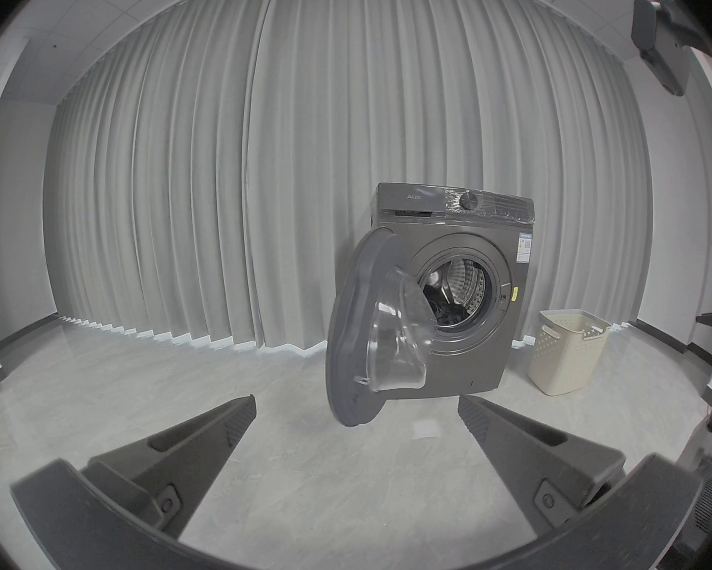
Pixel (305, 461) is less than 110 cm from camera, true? Yes
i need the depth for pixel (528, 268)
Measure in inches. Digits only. 27.3
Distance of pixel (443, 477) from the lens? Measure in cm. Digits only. 49.5
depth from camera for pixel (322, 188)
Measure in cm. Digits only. 99.7
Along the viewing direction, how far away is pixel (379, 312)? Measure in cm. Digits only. 38.3
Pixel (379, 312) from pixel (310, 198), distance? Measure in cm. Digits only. 83.9
